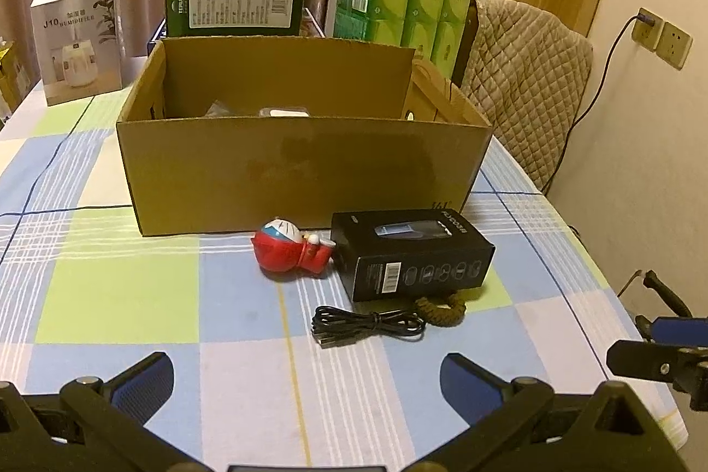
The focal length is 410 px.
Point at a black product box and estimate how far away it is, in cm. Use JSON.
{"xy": [414, 253], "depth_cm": 31.2}
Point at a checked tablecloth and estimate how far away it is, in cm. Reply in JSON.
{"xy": [100, 294], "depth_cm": 32.4}
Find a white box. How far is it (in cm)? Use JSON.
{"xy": [75, 42], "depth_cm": 48.3}
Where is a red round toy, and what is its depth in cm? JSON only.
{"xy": [288, 253], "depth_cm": 33.8}
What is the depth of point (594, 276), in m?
0.401
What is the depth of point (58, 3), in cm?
42.5
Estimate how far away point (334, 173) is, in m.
0.351
